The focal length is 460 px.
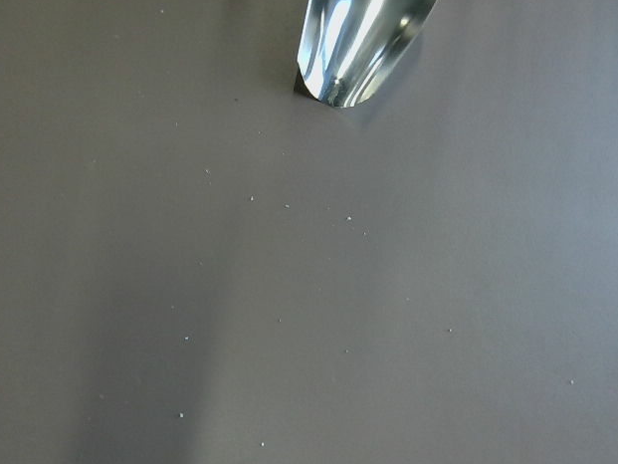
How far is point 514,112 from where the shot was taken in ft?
1.29

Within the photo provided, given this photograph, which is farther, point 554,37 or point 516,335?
point 554,37

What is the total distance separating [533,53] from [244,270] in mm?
312

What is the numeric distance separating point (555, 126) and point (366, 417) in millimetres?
290

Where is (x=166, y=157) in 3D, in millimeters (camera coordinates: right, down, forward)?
(-115, -60, 371)

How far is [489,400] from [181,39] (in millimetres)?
386

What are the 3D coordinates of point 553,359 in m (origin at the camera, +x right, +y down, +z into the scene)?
(0.199, 0.104, 0.374)

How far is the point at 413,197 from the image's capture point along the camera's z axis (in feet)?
1.25

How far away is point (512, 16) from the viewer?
1.324ft

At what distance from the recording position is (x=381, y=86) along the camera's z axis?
1.274ft

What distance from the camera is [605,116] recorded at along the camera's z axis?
39.9cm

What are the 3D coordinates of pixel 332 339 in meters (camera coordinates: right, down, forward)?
(0.019, 0.085, 0.364)

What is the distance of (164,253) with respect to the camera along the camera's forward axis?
362 millimetres

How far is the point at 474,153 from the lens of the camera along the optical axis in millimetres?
388

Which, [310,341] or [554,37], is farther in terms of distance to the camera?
[554,37]

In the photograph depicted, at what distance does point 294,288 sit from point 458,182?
0.16 m

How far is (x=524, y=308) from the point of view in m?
0.38

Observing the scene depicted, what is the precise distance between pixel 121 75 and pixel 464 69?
0.941ft

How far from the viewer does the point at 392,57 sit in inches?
14.43

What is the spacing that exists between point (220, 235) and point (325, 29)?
0.18 metres
